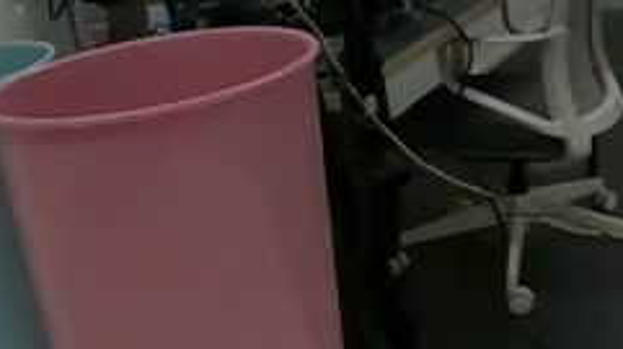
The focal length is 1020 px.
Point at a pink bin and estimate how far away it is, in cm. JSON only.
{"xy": [177, 241], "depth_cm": 43.8}
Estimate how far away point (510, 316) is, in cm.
237.5
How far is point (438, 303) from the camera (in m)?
2.498
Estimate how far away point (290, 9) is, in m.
0.986
